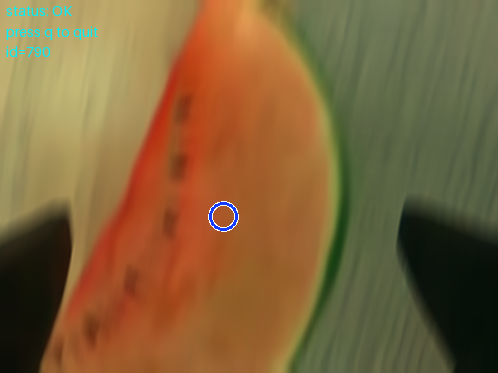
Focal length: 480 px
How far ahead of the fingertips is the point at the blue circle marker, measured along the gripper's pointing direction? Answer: 1.6 cm
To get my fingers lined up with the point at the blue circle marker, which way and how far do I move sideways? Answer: Left by 0.2 cm
